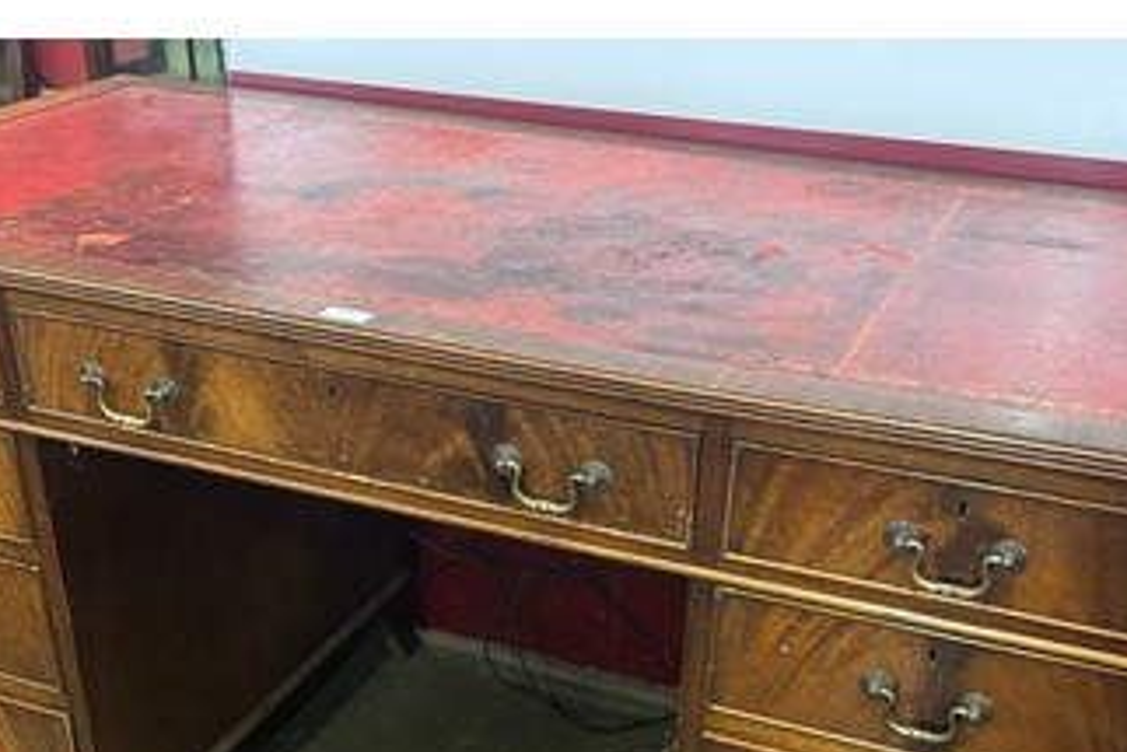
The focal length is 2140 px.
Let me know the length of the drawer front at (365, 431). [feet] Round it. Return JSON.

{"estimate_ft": 2}

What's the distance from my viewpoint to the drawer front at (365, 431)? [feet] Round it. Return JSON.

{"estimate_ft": 6}

